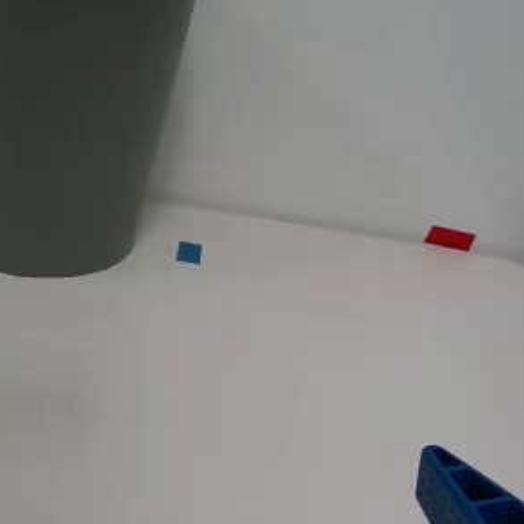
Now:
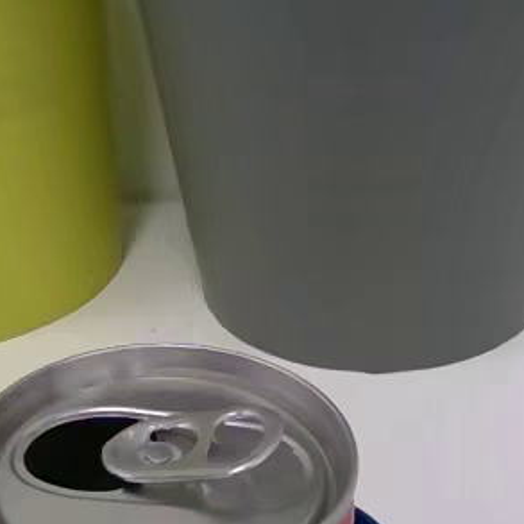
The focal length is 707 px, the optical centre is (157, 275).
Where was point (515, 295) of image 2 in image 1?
[98, 246]
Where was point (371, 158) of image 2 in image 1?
[17, 151]
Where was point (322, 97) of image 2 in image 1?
out of view
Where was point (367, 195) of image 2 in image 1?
[15, 171]
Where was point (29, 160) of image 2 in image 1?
out of view
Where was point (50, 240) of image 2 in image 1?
out of view
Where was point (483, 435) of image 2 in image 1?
[53, 307]
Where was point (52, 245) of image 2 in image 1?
out of view
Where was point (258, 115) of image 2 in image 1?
out of view
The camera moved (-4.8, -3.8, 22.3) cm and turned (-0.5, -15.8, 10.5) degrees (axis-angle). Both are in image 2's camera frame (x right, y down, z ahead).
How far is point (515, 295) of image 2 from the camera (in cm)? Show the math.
In image 1: (98, 246)
Lens distortion: small
With the camera's turn undone = (98, 246) rotated by (0.5, 15.8, -10.5) degrees = (289, 233)
Parallax in x = 289 - 515 = -226 px
Pixels from centre = 289 - 157 = 132 px
Depth = (focal length * move right - pixels from centre * move ahead) / parallax = (707 * (-4.8) - 132 * 22.3) / (-226) = (-3393.6 - 2943.6) / (-226) = -6337.2 / (-226) = 28.0 cm
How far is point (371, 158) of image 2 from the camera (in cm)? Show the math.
In image 1: (17, 151)
Lens distortion: small
With the camera's turn undone = (17, 151) rotated by (0.5, 15.8, -10.5) degrees = (192, 157)
Parallax in x = 192 - 371 = -179 px
Pixels from centre = 192 - 157 = 35 px
Depth = (focal length * move right - pixels from centre * move ahead) / parallax = (707 * (-4.8) - 35 * 22.3) / (-179) = (-3393.6 - 780.5) / (-179) = -4174.1 / (-179) = 23.3 cm
